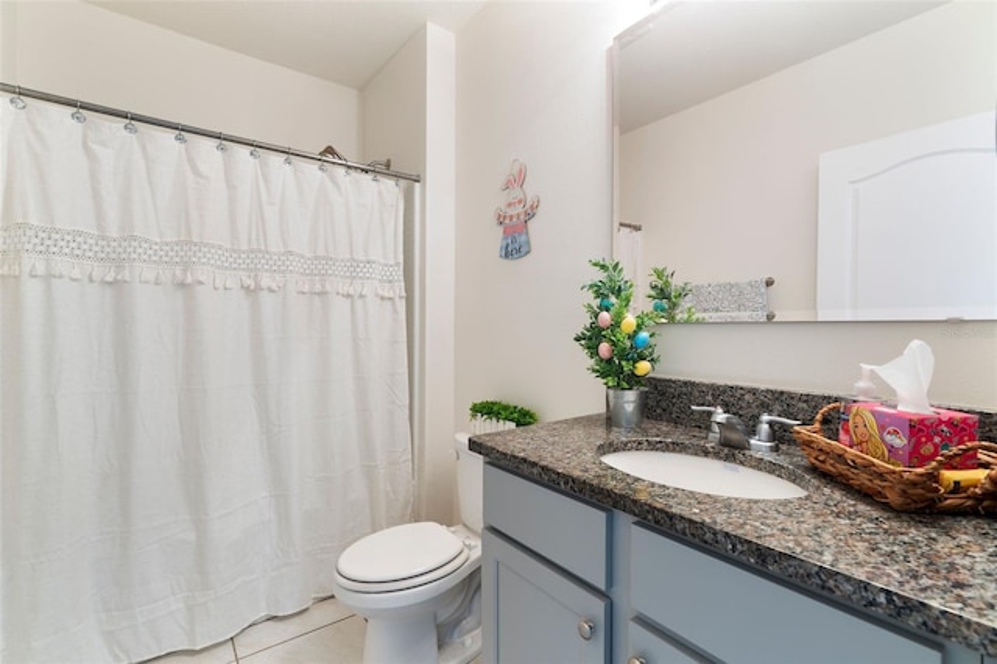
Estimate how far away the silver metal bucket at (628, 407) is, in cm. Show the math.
Opposite edges: (625, 389), (625, 431)
Real size ≈ 11.1 cm
Size in the image = 431 − 389 = 42 px
Focal length ≈ 450 px
Depth = focal length × real size ÷ size in the image = 450 × 11.1 ÷ 42 = 118.9 cm
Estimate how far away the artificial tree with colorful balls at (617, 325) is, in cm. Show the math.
Opposite edges: (617, 260), (613, 389)
Real size ≈ 35.0 cm
Size in the image = √((617 − 613)² + (389 − 260)²) = 129 px
Depth = focal length × real size ÷ size in the image = 450 × 35.0 ÷ 129 = 122.1 cm
